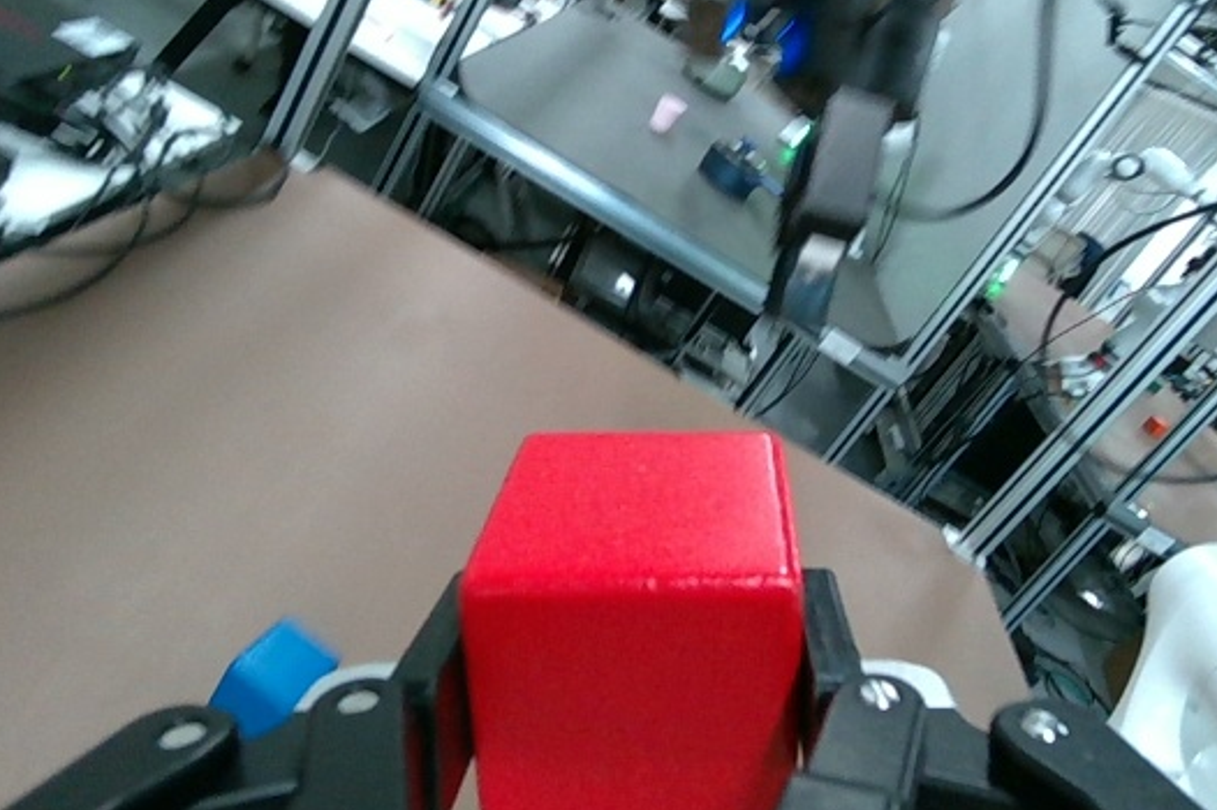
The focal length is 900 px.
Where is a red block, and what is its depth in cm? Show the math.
Location: (630, 575)
Endpoints: (463, 628), (801, 628)
Apparent span = 801 - 463 = 338 px
Real span ~ 4.8 cm
Depth = focal length * real span / apparent span = 900 * 4.8 / 338 = 12.8 cm
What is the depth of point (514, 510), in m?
0.144
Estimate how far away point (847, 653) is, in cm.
12.8
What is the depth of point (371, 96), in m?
1.701
